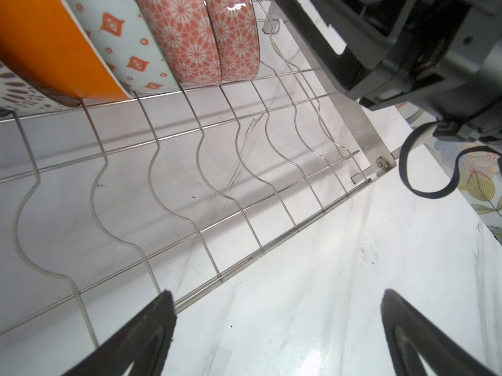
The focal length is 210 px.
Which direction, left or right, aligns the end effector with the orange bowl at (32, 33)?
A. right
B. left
B
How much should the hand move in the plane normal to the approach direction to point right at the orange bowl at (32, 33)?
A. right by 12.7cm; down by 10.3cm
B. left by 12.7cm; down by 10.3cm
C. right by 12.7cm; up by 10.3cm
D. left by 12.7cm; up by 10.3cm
D
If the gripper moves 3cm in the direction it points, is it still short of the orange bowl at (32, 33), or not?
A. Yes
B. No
A
